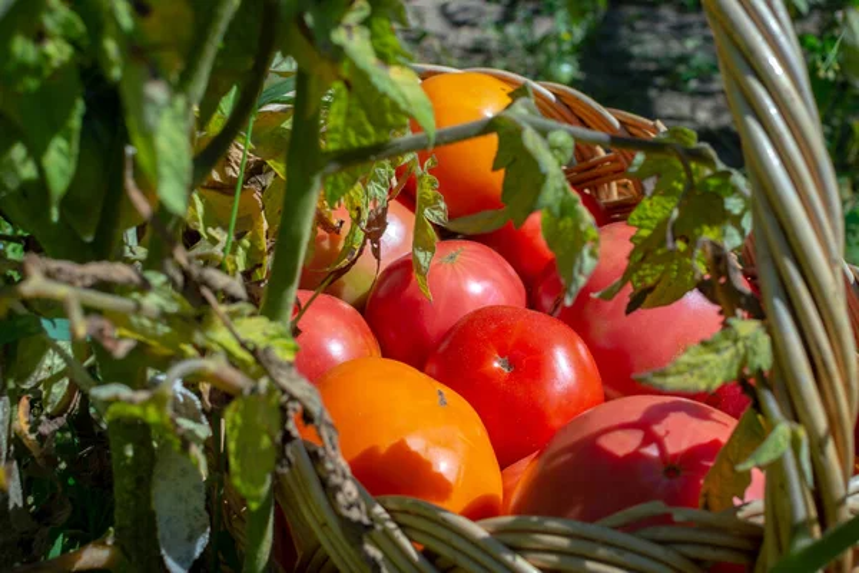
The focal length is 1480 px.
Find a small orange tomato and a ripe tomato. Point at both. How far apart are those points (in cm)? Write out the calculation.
Small orange tomato: at (411, 436), depth ~ 64.5 cm
Ripe tomato: at (627, 459), depth ~ 61.9 cm
Offset across the image ~ 9.1 cm
Depth offset = 64.5 - 61.9 = 2.6 cm
Distance = sqrt(offset across the image**2 + depth offset**2) = sqrt(9.1**2 + 2.6**2) = 9.5 cm
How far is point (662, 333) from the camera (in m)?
0.774
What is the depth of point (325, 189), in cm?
54.3
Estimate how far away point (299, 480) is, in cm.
58.7
